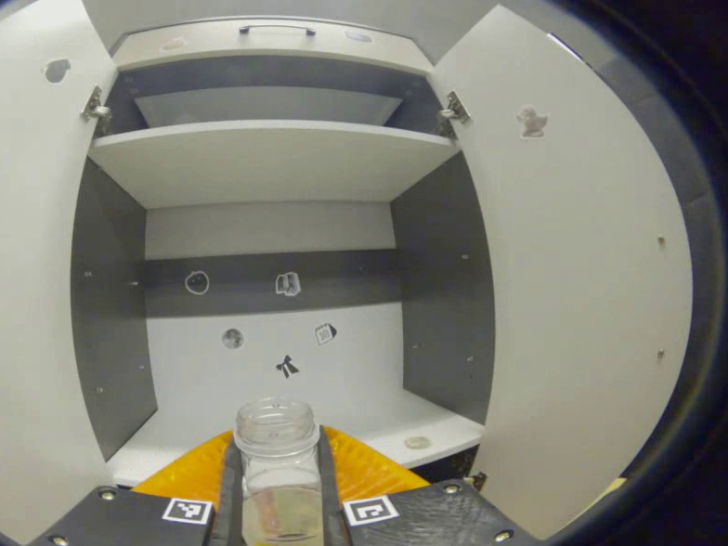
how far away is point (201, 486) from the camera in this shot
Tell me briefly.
Close to 2.8 inches.
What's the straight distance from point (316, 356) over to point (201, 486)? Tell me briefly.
Roughly 10.9 inches in a straight line.
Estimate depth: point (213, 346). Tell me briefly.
11.8 inches, roughly.
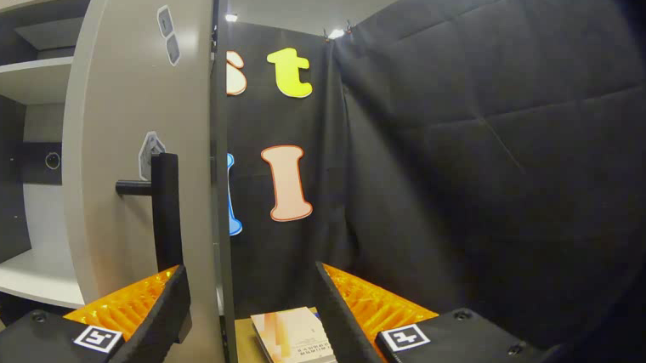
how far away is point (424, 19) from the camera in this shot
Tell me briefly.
Close to 30.5 inches.
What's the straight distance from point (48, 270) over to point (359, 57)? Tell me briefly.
Roughly 51.5 inches in a straight line.
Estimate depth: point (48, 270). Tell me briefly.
11.7 inches, roughly.
